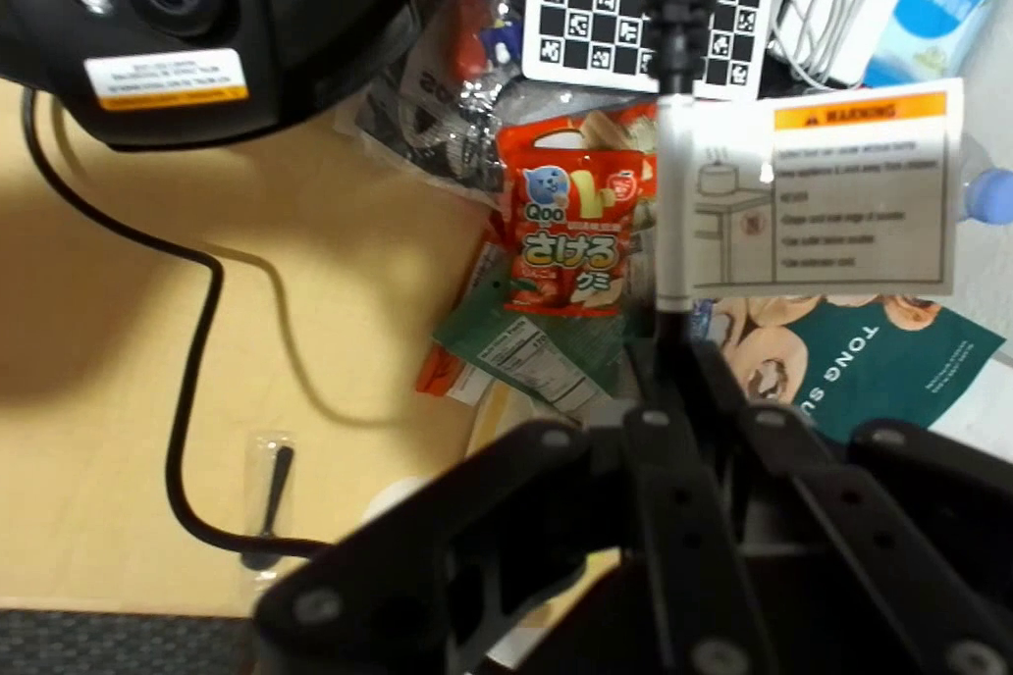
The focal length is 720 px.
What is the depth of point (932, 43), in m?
0.623
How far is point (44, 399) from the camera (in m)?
0.566
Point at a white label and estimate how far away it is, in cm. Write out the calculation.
Pixel: (143, 82)
Opposite edges: (164, 53), (168, 107)
Size in pixels = √((168 − 164)² + (107 − 53)²) = 54 px
True size ≈ 2.0 cm
Depth = focal length × true size ÷ size in pixels = 720 × 2.0 ÷ 54 = 26.7 cm
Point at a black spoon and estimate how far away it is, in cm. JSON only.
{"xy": [256, 560], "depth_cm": 67.5}
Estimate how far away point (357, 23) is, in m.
0.302
